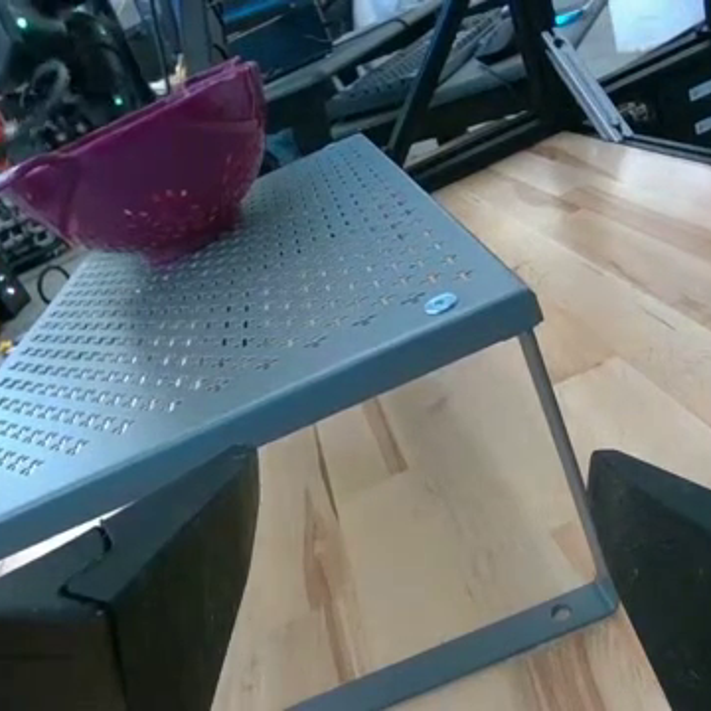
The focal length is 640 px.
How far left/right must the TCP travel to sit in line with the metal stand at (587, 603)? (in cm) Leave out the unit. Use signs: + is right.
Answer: +7.5
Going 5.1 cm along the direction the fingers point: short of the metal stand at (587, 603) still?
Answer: yes
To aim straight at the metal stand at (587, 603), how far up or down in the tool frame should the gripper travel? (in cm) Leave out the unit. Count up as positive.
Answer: -11.7
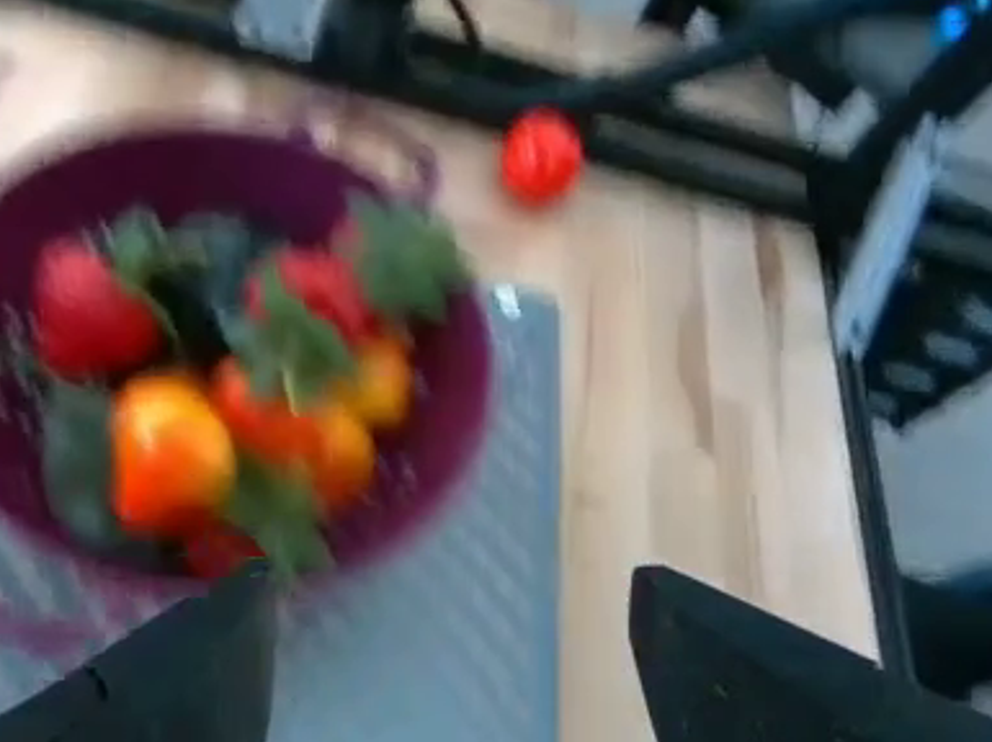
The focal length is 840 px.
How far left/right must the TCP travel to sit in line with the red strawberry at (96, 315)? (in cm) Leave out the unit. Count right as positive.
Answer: -8.7
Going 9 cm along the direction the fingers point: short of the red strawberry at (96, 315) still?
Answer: yes
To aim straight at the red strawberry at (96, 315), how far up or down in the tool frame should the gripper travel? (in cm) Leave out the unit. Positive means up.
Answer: +1.3
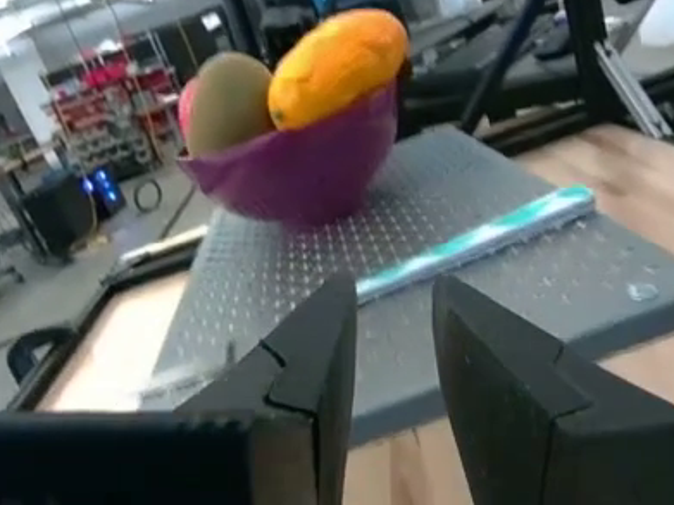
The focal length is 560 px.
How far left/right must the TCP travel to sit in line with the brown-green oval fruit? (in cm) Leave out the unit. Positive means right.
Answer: -7.8
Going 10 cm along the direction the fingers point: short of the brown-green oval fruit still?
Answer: yes
